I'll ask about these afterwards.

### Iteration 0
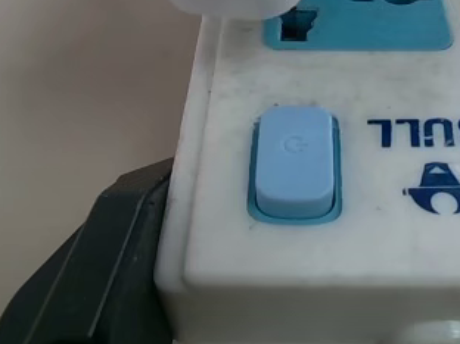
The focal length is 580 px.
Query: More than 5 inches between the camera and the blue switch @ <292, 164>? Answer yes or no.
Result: no
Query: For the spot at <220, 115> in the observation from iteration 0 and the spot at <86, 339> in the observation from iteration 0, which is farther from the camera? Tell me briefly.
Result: The spot at <220, 115> in the observation from iteration 0 is further away.
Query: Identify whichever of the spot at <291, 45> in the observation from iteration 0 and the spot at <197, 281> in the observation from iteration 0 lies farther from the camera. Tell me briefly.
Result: I think the spot at <291, 45> in the observation from iteration 0.

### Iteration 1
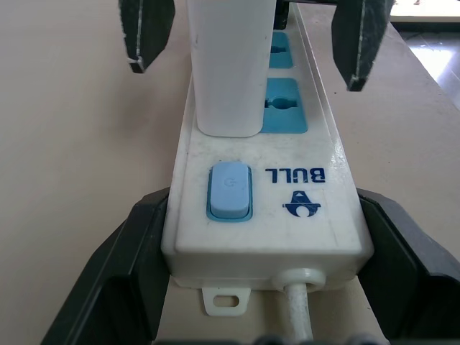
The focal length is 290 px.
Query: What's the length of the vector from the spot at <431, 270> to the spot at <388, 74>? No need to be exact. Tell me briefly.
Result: The distance is about 7 inches.
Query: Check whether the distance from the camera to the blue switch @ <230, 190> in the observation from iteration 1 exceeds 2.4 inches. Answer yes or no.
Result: yes
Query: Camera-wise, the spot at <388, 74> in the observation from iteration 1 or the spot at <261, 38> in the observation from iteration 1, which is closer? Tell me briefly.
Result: Going with the spot at <261, 38> in the observation from iteration 1.
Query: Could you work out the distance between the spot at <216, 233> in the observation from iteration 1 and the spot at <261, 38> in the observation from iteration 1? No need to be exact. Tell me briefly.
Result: The distance is about 2 inches.
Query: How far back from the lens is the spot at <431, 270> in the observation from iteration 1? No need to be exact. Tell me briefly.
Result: 2 inches from the camera.
